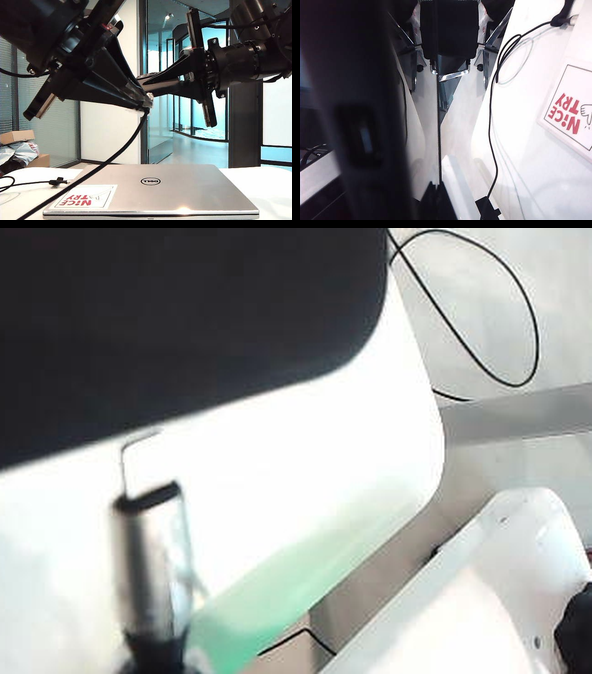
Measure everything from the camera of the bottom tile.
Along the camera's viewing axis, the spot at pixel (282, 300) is 91 millimetres out.
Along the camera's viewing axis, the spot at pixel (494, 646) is 364 millimetres out.
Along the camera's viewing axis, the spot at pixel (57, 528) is 284 millimetres out.
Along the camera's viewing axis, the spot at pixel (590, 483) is 1923 millimetres out.
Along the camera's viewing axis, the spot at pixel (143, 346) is 81 millimetres out.
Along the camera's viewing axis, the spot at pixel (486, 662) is 358 millimetres out.
